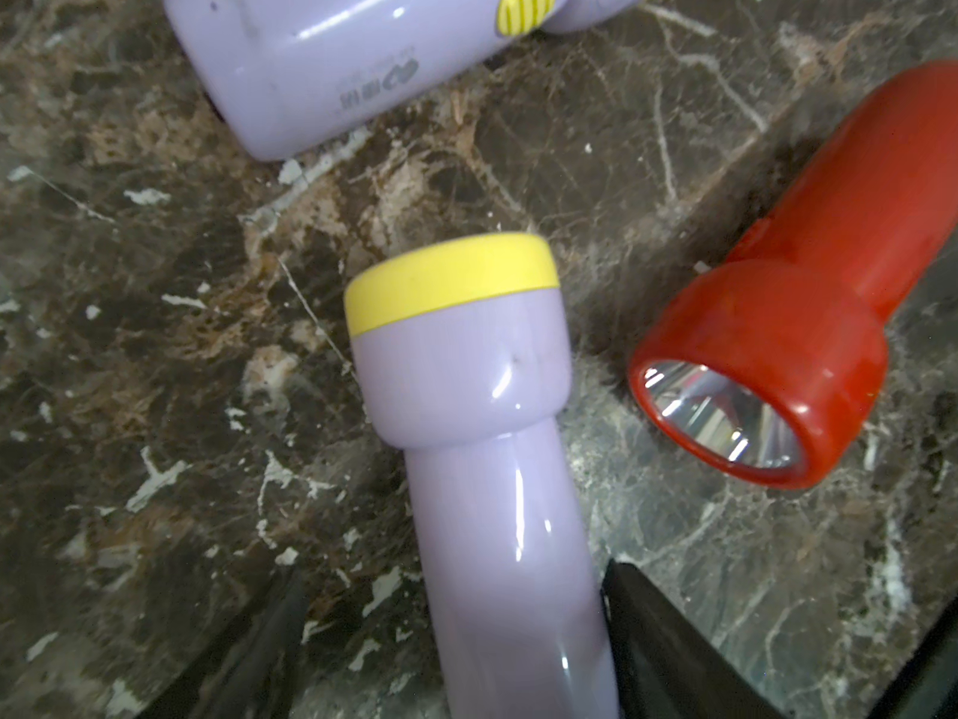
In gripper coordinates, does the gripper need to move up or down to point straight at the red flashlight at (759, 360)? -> Up.
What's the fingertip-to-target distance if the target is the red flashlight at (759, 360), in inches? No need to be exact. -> 3 in.
